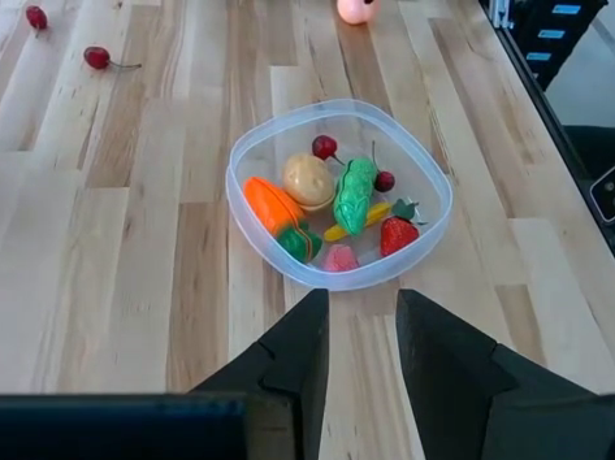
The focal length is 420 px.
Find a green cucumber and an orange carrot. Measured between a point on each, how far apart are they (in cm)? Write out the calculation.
Green cucumber: at (355, 195), depth ≈ 35.0 cm
Orange carrot: at (267, 205), depth ≈ 33.5 cm
Offset in the image plane ≈ 7.2 cm
Depth offset = 35.0 − 33.5 = 1.5 cm
Total distance = √(offset in the image plane² + depth offset²) = √(7.2² + 1.5²) = 7.4 cm
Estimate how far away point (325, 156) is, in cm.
41.0
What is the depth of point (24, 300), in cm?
31.3
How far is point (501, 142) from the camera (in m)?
0.477
